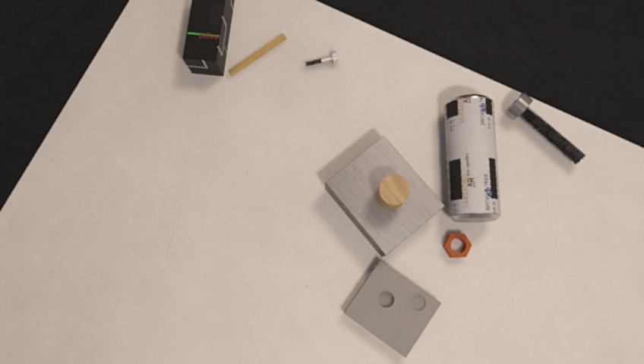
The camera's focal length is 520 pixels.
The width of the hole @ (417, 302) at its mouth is 1.7 cm.
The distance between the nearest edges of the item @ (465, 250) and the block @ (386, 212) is 2.8 cm.
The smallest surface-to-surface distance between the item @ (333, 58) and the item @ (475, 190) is 13.3 cm.
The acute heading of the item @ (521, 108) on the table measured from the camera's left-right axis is 44°.
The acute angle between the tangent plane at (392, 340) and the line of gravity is 90°.
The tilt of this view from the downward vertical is 11°.
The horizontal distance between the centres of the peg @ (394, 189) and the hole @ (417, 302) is 11.5 cm.
